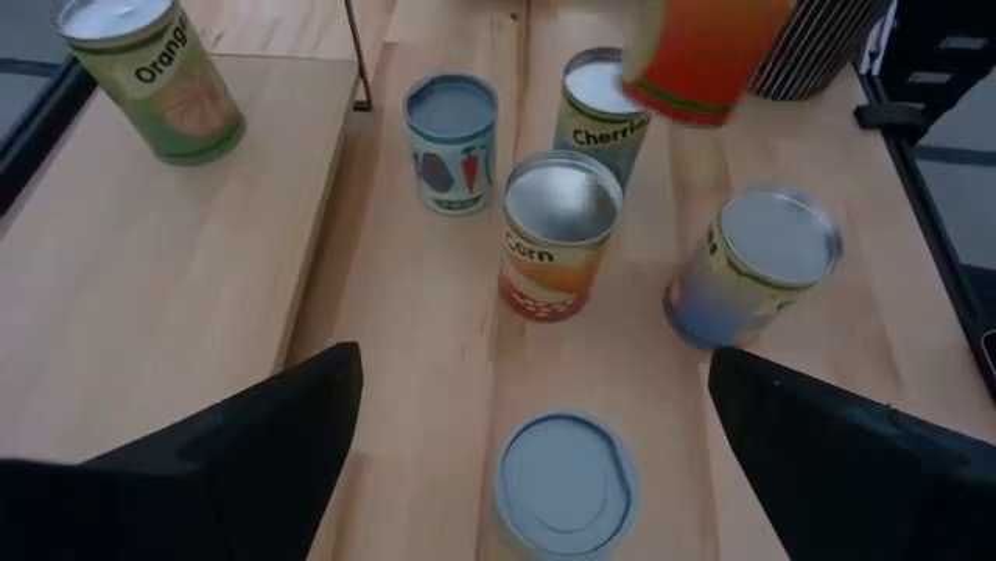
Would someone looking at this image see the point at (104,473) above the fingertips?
No.

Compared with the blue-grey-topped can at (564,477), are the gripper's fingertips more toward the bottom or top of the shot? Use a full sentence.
The gripper's fingertips are nearer the top of the shot than the blue-grey-topped can at (564,477).

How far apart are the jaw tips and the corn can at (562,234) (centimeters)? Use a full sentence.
Measured from the fingertips, the corn can at (562,234) is 17.7 centimetres away.

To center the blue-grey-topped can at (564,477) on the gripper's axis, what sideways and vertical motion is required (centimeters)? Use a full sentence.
Aligning the claw with the blue-grey-topped can at (564,477) in the end effector's frame takes 1.9 centimetres right and 11.0 centimetres down.

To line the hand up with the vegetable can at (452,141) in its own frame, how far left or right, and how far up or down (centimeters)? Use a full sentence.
In the gripper's own frame, pointing the fingers straight at the vegetable can at (452,141) calls for a shift of 4.4 centimetres left and 3.1 centimetres up.

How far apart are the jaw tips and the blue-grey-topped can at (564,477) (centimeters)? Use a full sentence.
Measured from the fingertips, the blue-grey-topped can at (564,477) is 14.6 centimetres away.

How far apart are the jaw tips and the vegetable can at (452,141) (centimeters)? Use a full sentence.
Measured from the fingertips, the vegetable can at (452,141) is 25.4 centimetres away.

